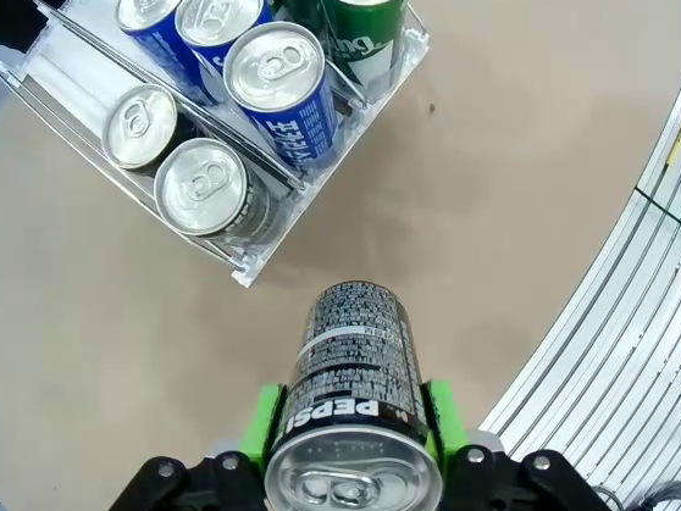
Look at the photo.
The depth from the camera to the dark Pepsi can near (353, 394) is 4.5 in.
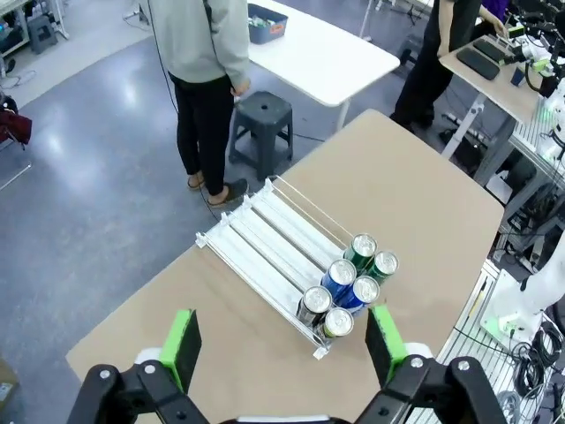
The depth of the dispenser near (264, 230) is 29.5 in.
